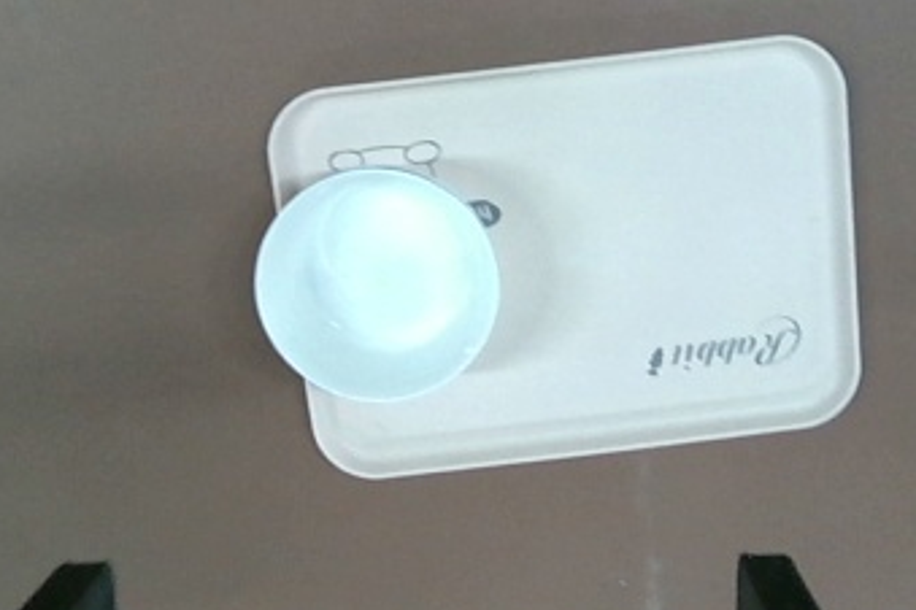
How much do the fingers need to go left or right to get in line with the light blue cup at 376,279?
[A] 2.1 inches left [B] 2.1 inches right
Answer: [A] 2.1 inches left
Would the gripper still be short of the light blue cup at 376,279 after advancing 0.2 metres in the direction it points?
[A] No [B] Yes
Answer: [B] Yes
